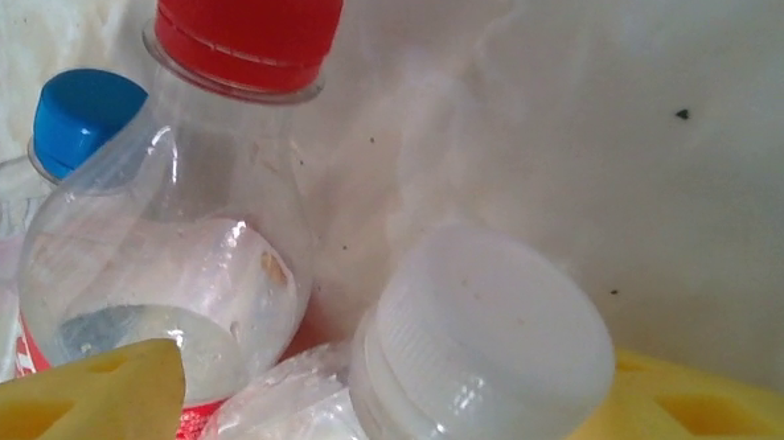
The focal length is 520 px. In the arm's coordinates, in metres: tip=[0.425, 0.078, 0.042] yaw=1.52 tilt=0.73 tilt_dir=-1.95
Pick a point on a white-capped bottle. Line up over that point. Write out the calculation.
White-capped bottle: pixel (480, 334)
Spot straight below the gripper: (364, 364)
Error right in the picture: about 0.021 m
Error up in the picture: about 0.014 m
Picture right, in the arm's axes = (cos(yaw), sin(yaw)) = (cos(1.52), sin(1.52)) = (0.051, 0.999)
Picture up, in the arm's axes = (-sin(yaw), cos(yaw)) = (-0.999, 0.051)
Move = error right * picture right + error up * picture up = 0.021 * (0.051, 0.999) + 0.014 * (-0.999, 0.051) = (-0.013, 0.022) m
New position = tip + move = (0.425, 0.078) + (-0.013, 0.022) = (0.412, 0.100) m
Length of the move = sqrt((-0.013)^2 + 0.022^2) = 0.026 m
Lined up before the move (within 0.02 m)? 0.026 >= 0.02, so no
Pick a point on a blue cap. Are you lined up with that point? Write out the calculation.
Blue cap: pixel (83, 116)
Spot straight below the gripper: (364, 364)
Error right in the picture: about -0.088 m
Error up in the picture: about 0.038 m
Picture right, in the arm's axes = (cos(yaw), sin(yaw)) = (cos(1.52), sin(1.52)) = (0.051, 0.999)
Picture up, in the arm's axes = (-sin(yaw), cos(yaw)) = (-0.999, 0.051)
Move = error right * picture right + error up * picture up = -0.088 * (0.051, 0.999) + 0.038 * (-0.999, 0.051) = (-0.042, -0.086) m
New position = tip + move = (0.425, 0.078) + (-0.042, -0.086) = (0.383, -0.008) m
Length of the move = sqrt((-0.042)^2 + (-0.086)^2) = 0.096 m
Lined up (within 0.02 m)? 0.096 >= 0.02, so no
